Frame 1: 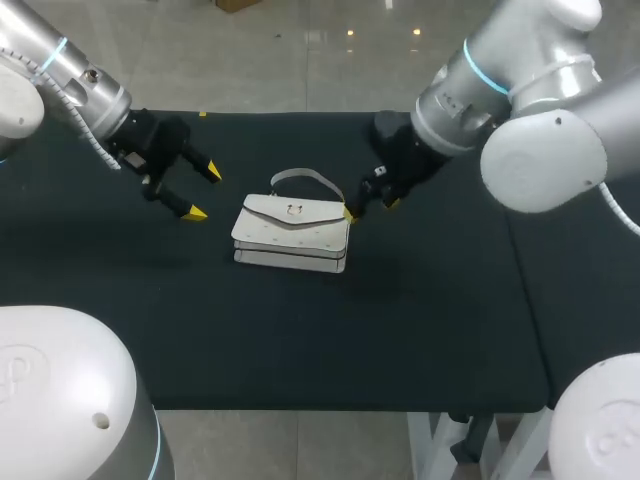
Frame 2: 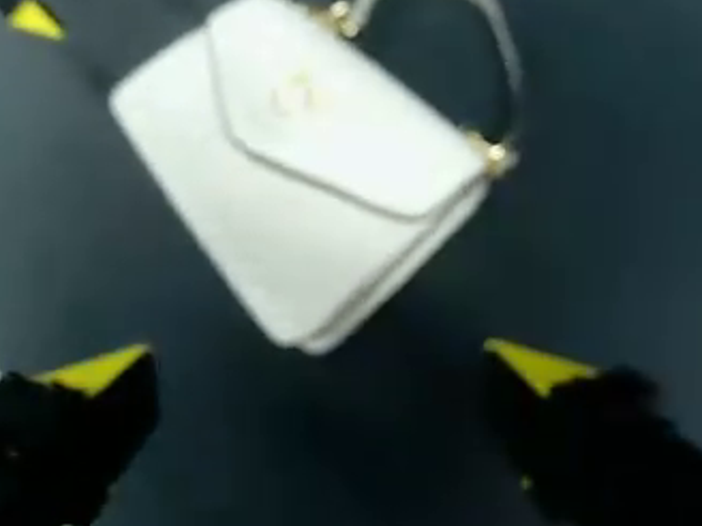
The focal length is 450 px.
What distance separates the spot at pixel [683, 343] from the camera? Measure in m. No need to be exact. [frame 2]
Roughly 0.21 metres.
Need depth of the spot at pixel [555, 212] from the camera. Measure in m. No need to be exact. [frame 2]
Roughly 0.24 metres.
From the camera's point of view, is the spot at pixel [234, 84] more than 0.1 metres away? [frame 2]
Yep.
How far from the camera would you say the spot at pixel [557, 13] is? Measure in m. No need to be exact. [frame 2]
Roughly 0.27 metres.
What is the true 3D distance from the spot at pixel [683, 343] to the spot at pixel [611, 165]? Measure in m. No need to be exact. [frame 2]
Roughly 0.12 metres.
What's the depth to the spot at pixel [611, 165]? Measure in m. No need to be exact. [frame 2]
Roughly 0.24 metres.
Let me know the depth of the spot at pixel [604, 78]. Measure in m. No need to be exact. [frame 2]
Roughly 0.25 metres.
